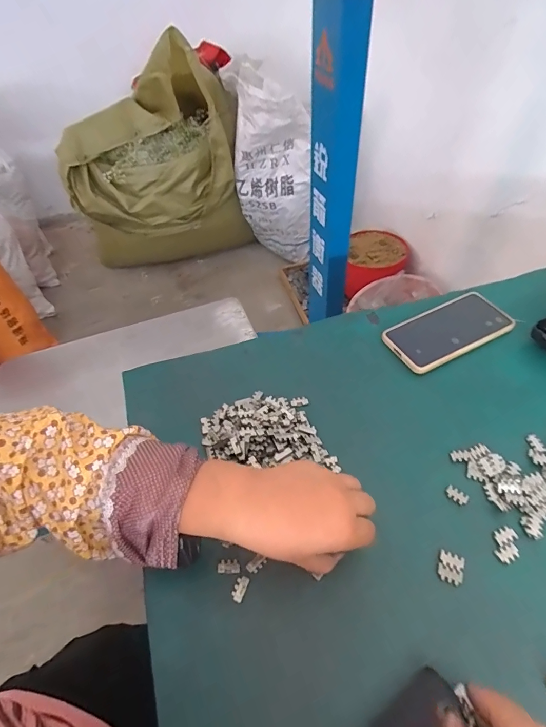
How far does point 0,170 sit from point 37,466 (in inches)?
75.41

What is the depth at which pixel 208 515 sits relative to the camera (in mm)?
301

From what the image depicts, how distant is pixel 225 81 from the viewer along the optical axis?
1416mm

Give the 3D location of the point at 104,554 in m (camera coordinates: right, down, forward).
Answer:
(-0.142, 0.162, 0.338)

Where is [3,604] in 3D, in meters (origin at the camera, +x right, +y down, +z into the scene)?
(-0.632, 0.566, 0.936)

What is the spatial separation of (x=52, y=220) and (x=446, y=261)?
1936 mm

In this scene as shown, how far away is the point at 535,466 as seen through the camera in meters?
0.402

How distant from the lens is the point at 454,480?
1.309 feet

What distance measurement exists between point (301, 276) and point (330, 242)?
75.4 centimetres

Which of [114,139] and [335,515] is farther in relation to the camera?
[114,139]

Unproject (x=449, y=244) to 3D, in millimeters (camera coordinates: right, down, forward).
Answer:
(540, -364, 1225)

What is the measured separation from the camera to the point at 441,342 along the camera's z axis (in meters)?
0.502

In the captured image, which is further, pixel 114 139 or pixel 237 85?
pixel 114 139

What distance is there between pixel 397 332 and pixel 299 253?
4.006 feet

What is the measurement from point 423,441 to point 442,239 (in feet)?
3.327

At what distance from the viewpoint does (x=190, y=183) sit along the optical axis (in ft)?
4.727

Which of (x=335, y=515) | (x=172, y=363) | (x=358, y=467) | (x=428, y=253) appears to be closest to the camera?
(x=335, y=515)

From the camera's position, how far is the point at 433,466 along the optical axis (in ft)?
1.345

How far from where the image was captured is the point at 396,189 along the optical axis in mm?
1343

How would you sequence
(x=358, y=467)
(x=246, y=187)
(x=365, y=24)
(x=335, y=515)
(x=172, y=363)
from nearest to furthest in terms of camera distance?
(x=335, y=515)
(x=358, y=467)
(x=172, y=363)
(x=365, y=24)
(x=246, y=187)

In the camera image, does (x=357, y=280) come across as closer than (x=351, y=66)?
No

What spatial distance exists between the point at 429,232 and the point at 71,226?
183.1 centimetres

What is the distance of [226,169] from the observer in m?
1.438
